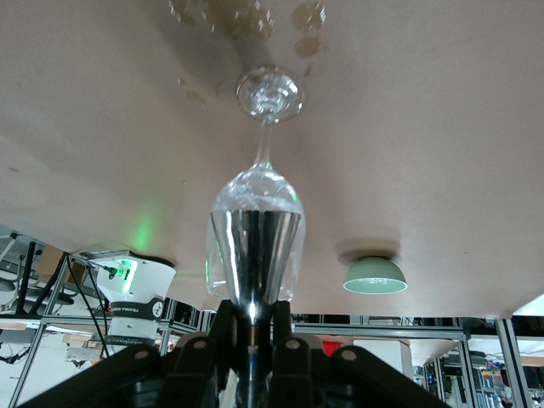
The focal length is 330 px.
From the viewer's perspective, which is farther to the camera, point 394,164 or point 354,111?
point 394,164

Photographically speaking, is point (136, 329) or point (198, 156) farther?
point (136, 329)

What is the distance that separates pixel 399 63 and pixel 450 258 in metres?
0.543

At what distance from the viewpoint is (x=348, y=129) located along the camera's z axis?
36.3cm

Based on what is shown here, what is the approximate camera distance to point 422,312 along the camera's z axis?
3.900 ft

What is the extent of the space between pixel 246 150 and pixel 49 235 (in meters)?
0.596

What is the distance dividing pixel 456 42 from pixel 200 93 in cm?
23.3

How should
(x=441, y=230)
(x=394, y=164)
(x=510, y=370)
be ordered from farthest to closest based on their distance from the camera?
(x=510, y=370) > (x=441, y=230) > (x=394, y=164)

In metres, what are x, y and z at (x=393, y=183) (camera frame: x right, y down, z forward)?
(0.164, -0.034, 0.453)

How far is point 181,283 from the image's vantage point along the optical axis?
1.050m

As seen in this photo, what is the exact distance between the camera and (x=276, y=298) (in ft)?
0.469

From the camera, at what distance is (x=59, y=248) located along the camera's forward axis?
32.38 inches

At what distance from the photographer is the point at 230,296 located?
5.64 inches

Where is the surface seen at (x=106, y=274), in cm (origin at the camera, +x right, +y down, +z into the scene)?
(-42.8, 17.2, 83.5)

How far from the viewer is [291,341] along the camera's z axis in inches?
4.71

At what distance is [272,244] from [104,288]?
84.1 cm

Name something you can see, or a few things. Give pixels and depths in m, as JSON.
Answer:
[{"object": "shiny metal measuring cup", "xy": [255, 252], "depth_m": 0.135}]

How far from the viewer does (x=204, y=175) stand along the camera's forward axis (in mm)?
469
